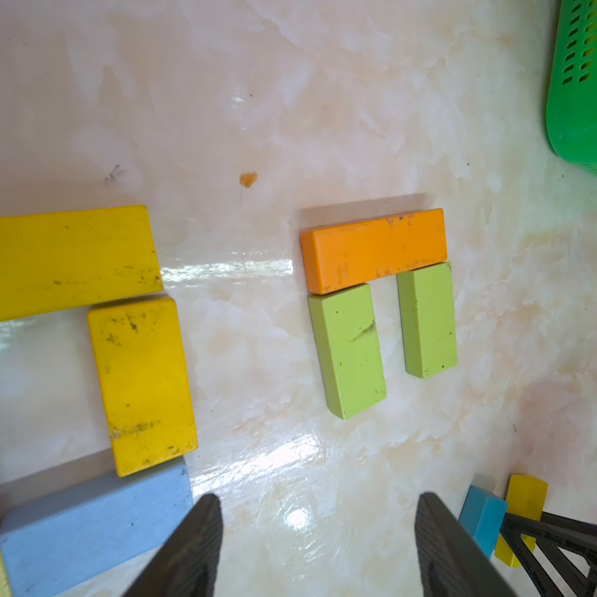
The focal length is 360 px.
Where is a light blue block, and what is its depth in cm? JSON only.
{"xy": [66, 537], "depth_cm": 12.7}
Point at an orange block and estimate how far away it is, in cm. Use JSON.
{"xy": [355, 253], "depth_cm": 17.8}
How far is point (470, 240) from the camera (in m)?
0.24
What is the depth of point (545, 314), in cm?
29.3
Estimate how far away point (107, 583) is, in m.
0.15
